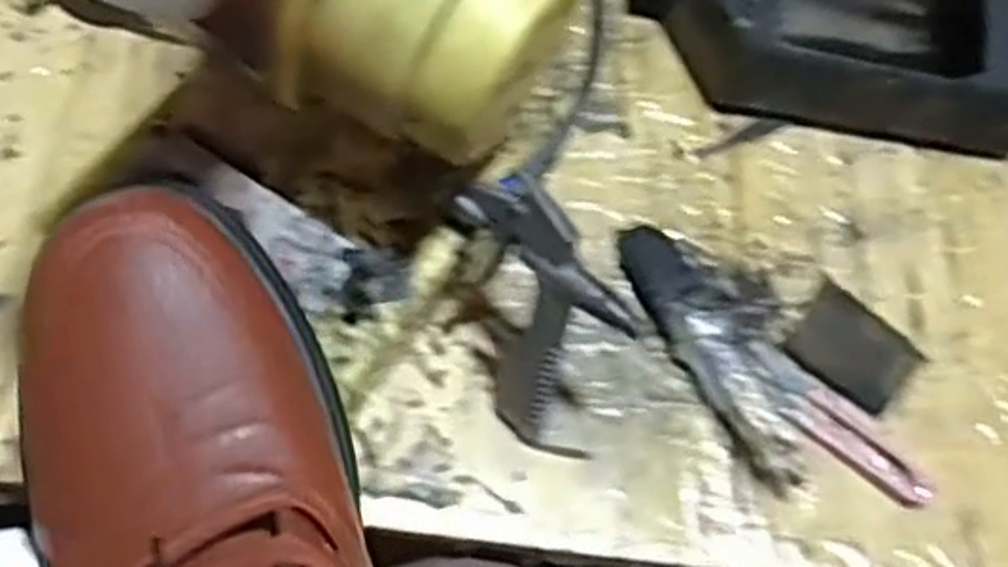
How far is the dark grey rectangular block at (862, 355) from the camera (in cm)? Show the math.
Opposite edges: (800, 309), (907, 385)
Actual size ≈ 6.6 cm
Apparent size = √((907 − 800)² + (385 − 309)²) = 131 px
Focal length ≈ 1090 px
Depth = focal length × actual size / apparent size = 1090 × 6.6 / 131 = 54.9 cm
